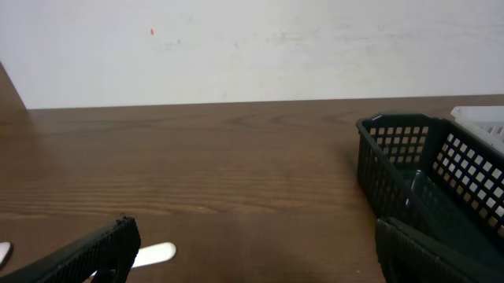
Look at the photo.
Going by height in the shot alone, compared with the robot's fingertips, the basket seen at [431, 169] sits higher.
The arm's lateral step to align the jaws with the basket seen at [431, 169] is 0.25 m to the right.
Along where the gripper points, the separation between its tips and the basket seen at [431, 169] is 0.23 m.
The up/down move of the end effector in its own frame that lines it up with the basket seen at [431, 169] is 0.12 m down.
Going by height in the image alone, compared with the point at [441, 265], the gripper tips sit higher.
